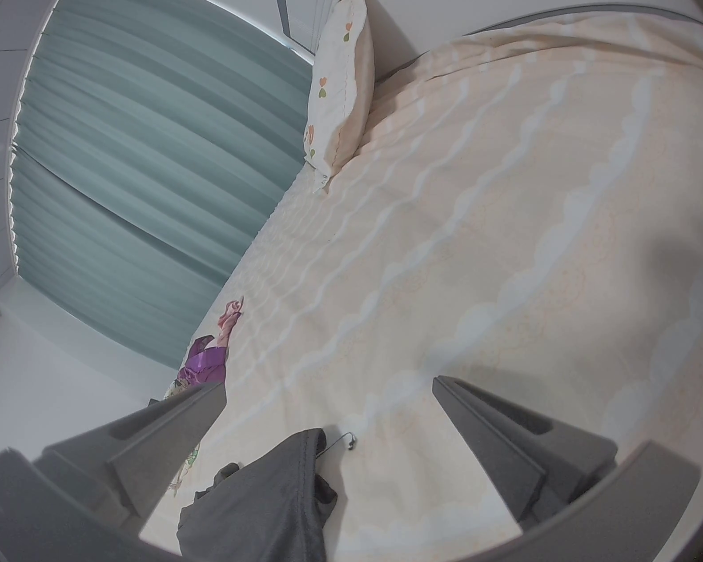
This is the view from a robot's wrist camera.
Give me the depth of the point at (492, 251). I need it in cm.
~12.9 centimetres.
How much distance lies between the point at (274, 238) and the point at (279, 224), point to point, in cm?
~5.6 centimetres.
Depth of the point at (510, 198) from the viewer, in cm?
~13.2 centimetres.
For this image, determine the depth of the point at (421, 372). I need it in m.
~0.130 metres.
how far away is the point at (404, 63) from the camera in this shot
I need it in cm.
~40.2 centimetres.
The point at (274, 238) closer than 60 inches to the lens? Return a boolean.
True
